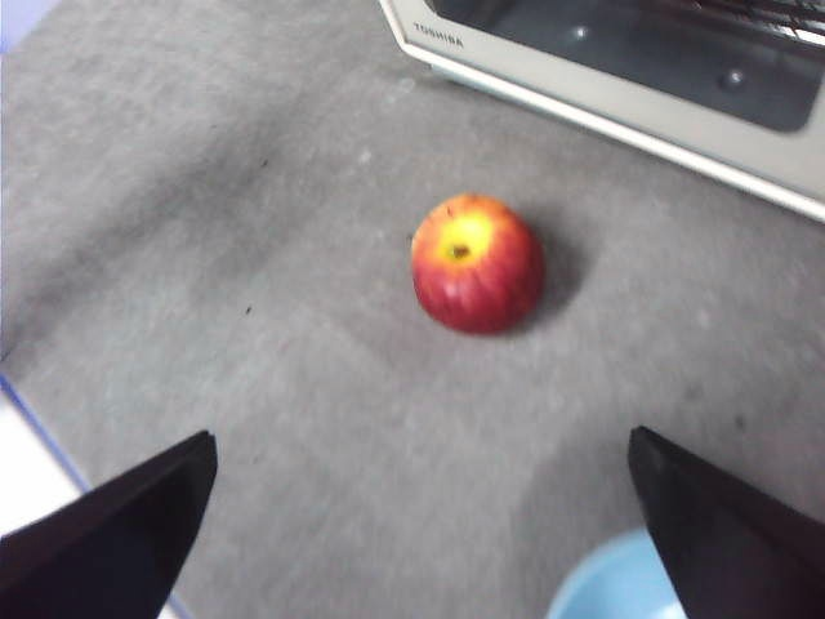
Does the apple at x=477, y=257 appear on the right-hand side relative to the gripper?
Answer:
Yes.
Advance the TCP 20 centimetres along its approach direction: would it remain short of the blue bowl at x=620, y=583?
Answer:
No.
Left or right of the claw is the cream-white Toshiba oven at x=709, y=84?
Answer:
Right.
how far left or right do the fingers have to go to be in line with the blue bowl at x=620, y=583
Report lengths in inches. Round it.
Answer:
Right 3 inches.
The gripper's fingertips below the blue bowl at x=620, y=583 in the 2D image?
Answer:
No.
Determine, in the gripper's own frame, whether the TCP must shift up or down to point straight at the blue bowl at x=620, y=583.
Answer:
Down.
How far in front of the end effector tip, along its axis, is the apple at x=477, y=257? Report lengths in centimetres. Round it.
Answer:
18 centimetres.
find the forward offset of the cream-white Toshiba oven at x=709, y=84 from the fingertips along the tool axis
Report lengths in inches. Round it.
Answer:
7 inches.
